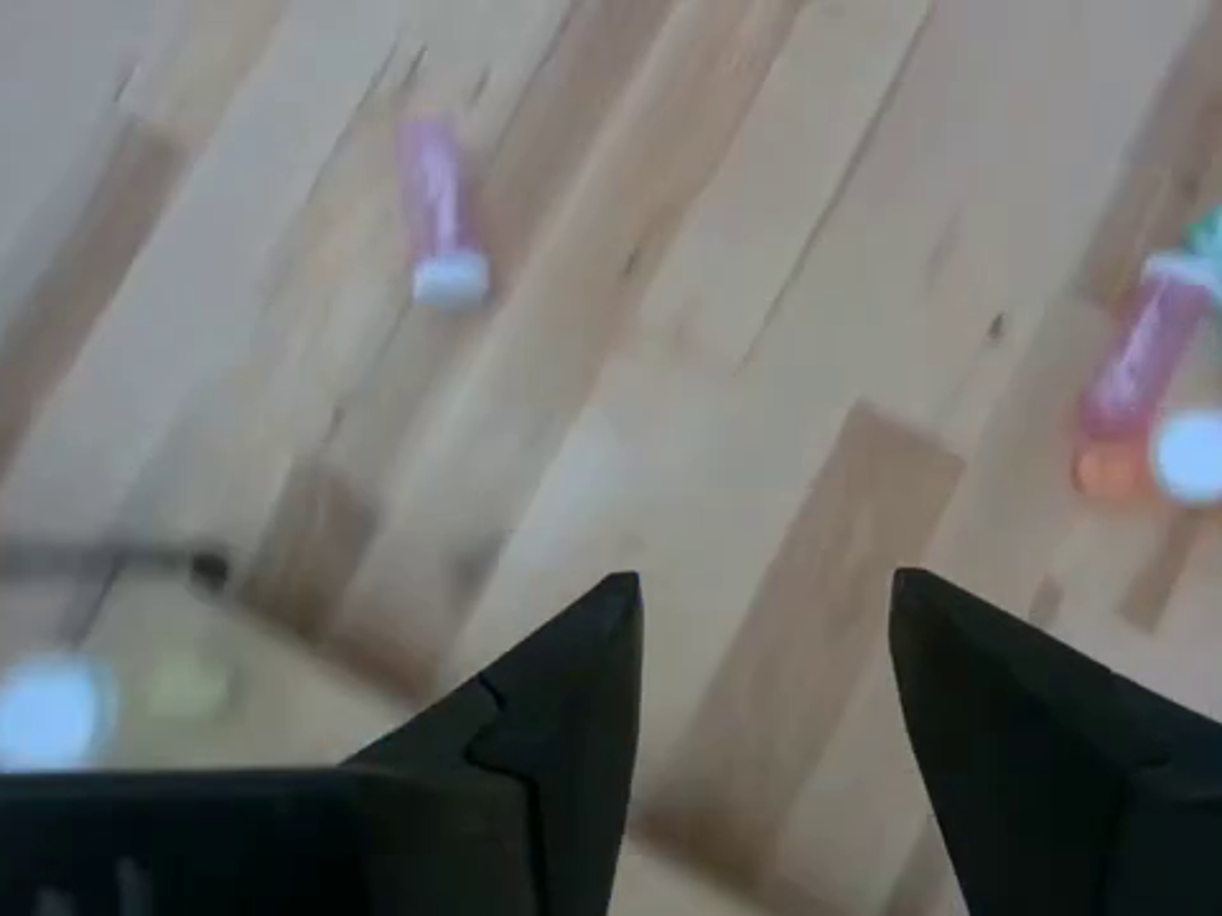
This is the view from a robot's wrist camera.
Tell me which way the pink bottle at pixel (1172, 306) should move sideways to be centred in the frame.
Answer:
Left
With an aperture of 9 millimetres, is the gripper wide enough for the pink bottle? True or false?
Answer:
False
